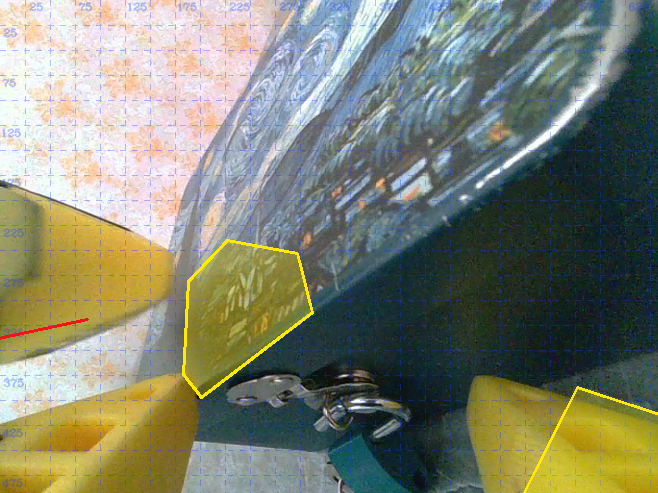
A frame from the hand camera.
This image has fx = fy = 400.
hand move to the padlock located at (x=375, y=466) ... 0.01 meters to the right, then 0.03 meters down, then 0.01 meters forward
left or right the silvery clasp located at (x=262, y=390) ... left
